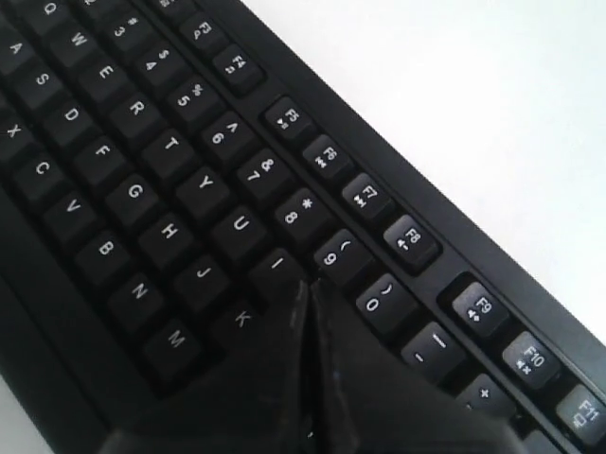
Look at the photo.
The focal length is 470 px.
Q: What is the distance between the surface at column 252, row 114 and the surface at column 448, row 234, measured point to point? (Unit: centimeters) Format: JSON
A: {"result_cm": 7.8}
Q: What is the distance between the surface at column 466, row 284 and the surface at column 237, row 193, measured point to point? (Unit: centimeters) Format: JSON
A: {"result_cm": 7.9}
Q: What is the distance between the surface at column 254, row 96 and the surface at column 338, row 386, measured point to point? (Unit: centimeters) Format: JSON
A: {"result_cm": 12.1}
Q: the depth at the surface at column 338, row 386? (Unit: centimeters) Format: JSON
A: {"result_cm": 6.8}
